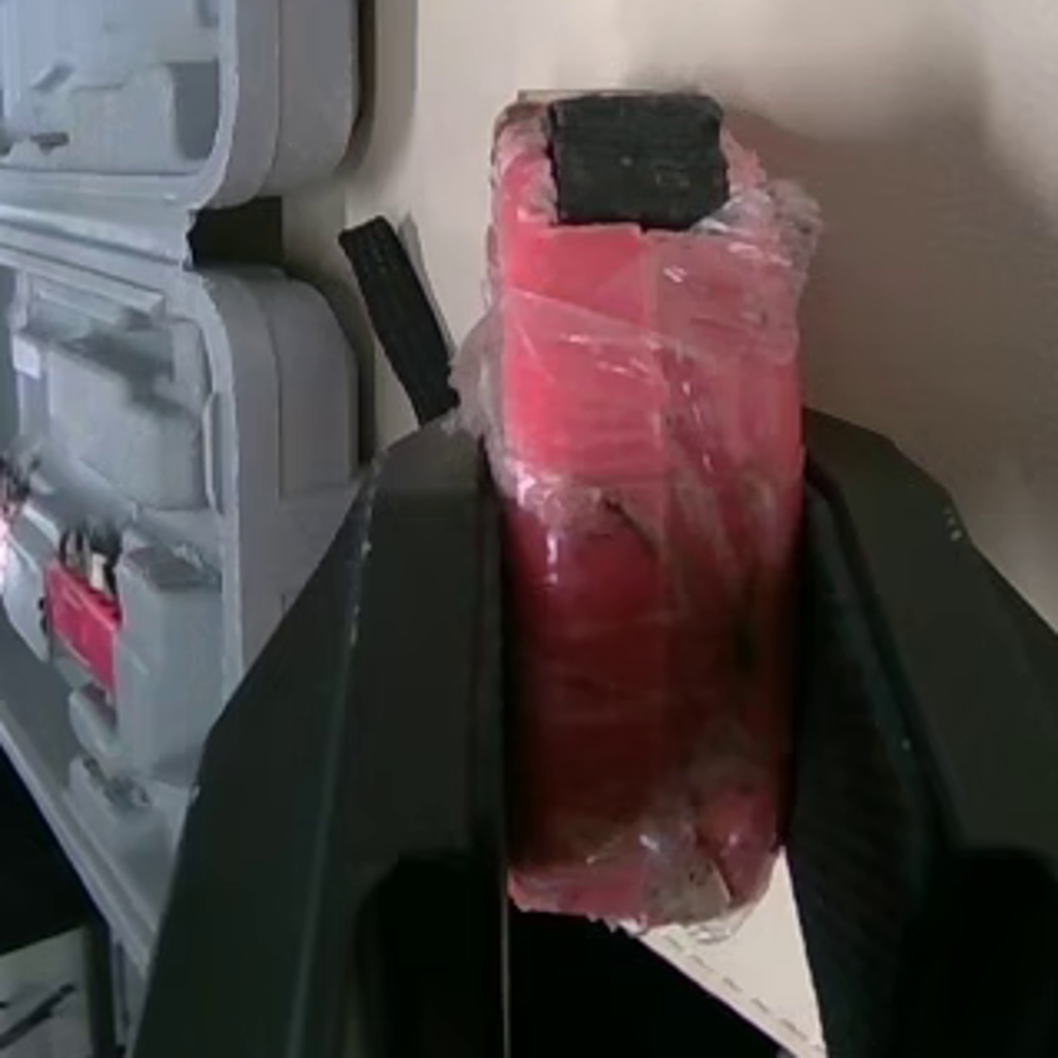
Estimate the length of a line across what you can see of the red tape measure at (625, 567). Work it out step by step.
Physical size ≈ 4.1 cm
Edges: (606, 919), (644, 226)
Size in pixels = √((644 − 606)² + (919 − 226)²) = 694 px
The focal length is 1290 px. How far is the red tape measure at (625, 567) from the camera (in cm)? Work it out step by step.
Distance = focal length × physical size / size in pixels = 1290 × 4.1 / 694 = 7.6 cm
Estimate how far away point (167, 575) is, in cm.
21.3
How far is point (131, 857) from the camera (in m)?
0.23
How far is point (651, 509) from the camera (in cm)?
7.3
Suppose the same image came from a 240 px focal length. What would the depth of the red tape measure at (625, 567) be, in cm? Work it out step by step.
Distance = focal length × physical size / size in pixels = 240 × 4.1 / 694 = 1.4 cm
